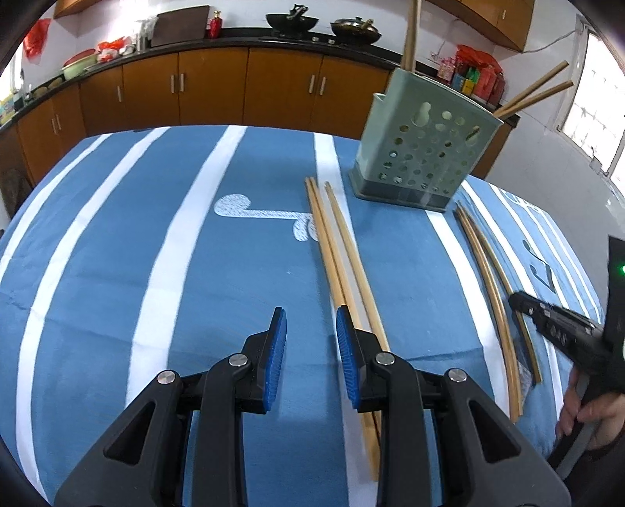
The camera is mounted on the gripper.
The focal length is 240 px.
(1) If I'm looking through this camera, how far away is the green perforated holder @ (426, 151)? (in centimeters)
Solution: Roughly 20.7 cm from the viewpoint.
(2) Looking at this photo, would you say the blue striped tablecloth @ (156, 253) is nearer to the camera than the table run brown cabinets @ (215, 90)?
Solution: yes
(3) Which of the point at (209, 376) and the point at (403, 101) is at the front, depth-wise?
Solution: The point at (209, 376) is closer.
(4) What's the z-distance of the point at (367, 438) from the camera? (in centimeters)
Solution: Maybe 10.7 cm.
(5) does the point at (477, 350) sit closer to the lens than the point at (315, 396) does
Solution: no
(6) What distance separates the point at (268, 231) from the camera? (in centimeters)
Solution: The camera is 19.6 cm from the point at (268, 231).
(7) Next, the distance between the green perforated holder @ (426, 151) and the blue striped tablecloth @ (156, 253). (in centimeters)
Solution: About 26.1 cm, straight-line.
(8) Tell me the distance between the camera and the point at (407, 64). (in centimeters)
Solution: 13.6 cm.
